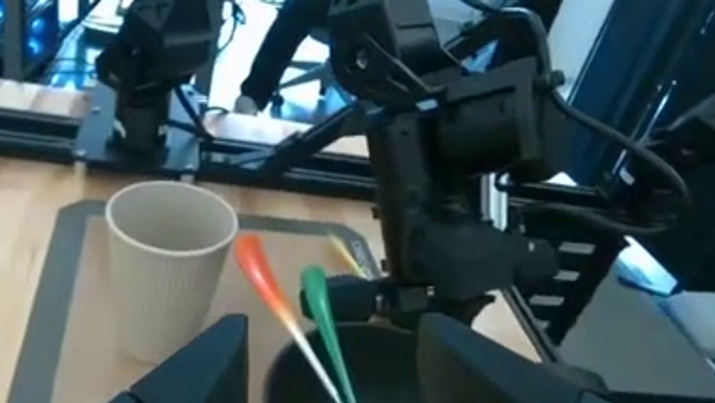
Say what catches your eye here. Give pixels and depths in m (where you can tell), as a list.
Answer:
- green-handled utensil [330,347]: 0.370 m
- orange-handled [262,279]

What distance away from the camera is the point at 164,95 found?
59.1 cm

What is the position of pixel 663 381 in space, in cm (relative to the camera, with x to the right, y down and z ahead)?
(95.9, 57.2, 201.5)

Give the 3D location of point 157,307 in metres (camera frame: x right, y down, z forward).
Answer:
(-0.129, 0.068, 0.376)

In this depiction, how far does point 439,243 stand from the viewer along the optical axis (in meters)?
0.40

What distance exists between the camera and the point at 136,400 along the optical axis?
68 millimetres

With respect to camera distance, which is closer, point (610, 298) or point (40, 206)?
point (40, 206)

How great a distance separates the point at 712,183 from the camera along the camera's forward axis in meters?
2.36

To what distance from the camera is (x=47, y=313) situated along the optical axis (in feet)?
1.37

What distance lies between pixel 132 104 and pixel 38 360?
0.29 metres

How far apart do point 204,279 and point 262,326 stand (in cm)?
11.3

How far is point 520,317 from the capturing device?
0.58 metres

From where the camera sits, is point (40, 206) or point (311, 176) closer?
point (40, 206)

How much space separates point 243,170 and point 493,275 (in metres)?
0.33

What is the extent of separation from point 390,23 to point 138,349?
0.903 ft

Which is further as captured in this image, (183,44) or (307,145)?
(307,145)

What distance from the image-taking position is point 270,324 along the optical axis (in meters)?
0.48

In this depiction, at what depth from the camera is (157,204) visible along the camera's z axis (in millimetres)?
405
